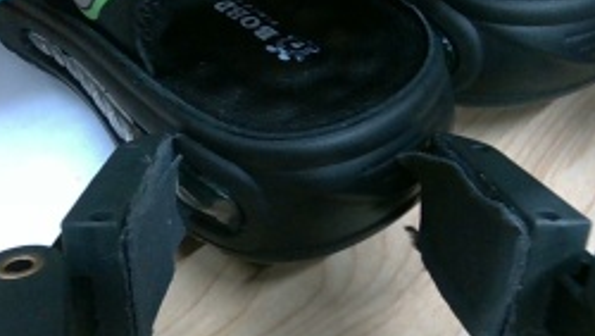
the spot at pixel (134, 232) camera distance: 0.072 meters.
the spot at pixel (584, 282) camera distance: 0.074 meters.
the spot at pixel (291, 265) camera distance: 0.126 meters.
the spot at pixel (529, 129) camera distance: 0.163 meters.
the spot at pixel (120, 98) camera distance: 0.102 meters.
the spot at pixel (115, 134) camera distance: 0.126 meters.
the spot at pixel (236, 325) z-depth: 0.116 meters.
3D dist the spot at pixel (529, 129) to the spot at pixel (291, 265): 0.088 meters.
